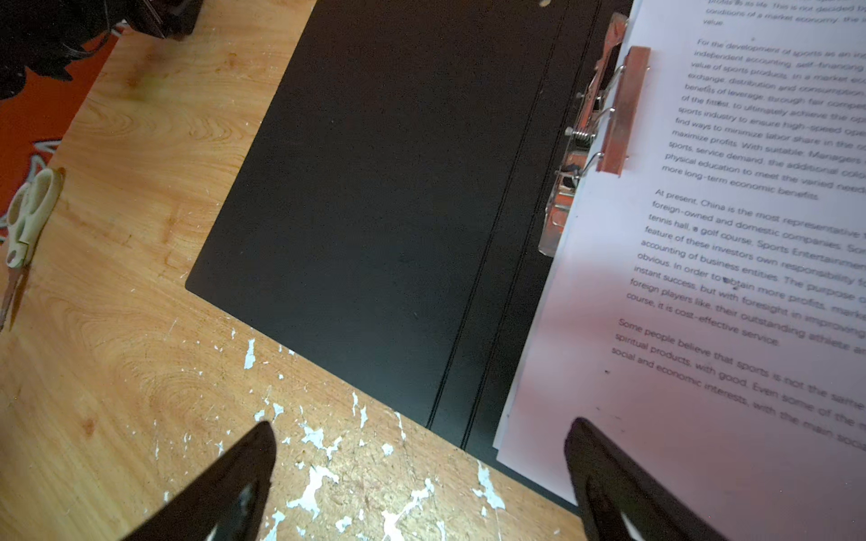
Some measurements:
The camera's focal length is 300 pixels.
The lateral and vertical move bringing the gripper in line with the metal spine clip at (590, 131) is 95 mm right and 72 mm up.
The metal spine clip at (590, 131) lies ahead of the gripper tips, along the gripper axis, by 117 mm.
